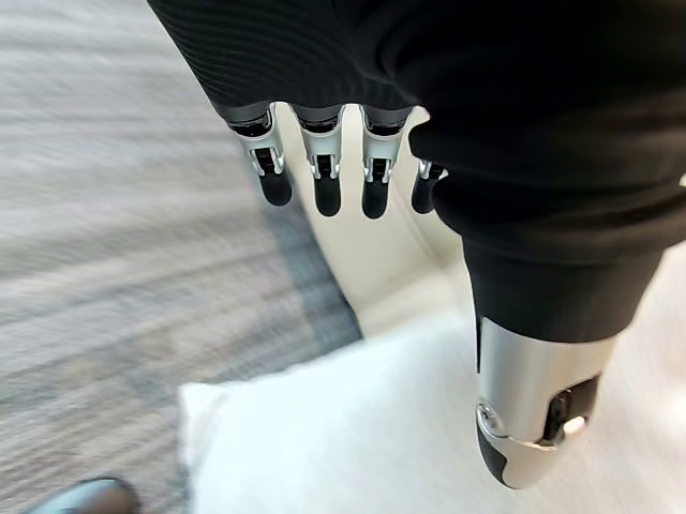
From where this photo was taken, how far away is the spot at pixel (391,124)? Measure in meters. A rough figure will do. 0.13 meters.
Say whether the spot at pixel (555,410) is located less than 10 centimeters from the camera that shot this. Yep.
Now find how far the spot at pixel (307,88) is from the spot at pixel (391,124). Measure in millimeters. 60 millimeters.
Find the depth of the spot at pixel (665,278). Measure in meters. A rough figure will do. 0.17 meters.
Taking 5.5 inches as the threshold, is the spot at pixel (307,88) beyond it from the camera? Nope.
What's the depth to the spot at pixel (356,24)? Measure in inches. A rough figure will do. 2 inches.
